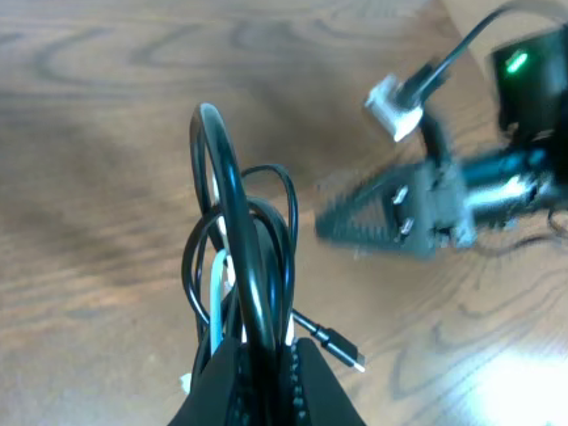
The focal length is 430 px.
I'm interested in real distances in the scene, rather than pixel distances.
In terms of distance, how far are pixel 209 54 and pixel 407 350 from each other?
0.435 m

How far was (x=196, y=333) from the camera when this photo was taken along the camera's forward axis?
1.296ft

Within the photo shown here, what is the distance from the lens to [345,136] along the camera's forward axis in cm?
59.6

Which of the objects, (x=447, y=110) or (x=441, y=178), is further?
(x=447, y=110)

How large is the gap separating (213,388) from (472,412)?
0.574m

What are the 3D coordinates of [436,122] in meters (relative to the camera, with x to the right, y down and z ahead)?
(0.106, -0.063, 0.300)

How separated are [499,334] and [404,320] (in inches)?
7.15

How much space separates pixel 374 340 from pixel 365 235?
0.258m

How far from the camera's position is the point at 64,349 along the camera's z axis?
336 mm

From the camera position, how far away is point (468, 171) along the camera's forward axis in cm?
29.9

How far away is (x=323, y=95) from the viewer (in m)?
0.602

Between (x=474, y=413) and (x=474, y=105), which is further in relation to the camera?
(x=474, y=105)

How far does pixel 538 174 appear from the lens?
0.294 metres

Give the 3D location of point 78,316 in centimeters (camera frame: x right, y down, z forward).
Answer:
(-17.2, 8.7, 34.9)

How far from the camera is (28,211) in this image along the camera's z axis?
0.357 meters

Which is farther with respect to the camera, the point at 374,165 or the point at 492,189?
the point at 374,165

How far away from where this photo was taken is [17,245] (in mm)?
344
